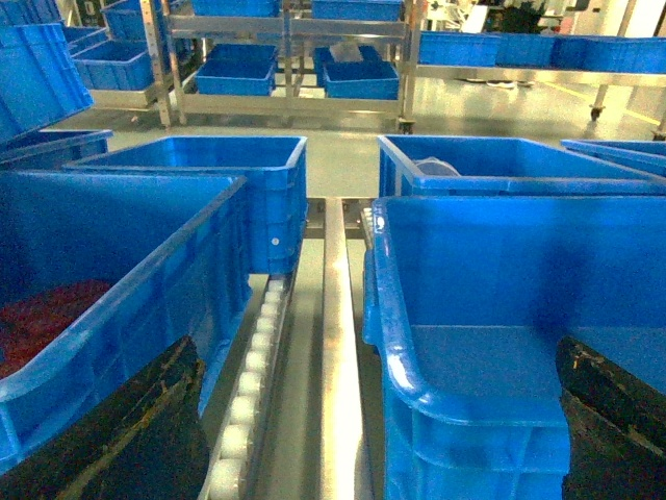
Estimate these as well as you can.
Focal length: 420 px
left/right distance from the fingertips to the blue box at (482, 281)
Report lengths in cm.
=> Roughly 15.6 cm right.
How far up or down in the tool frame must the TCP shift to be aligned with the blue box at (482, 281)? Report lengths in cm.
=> Go 20.0 cm down.
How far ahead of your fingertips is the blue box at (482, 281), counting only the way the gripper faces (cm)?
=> Approximately 32.8 cm.
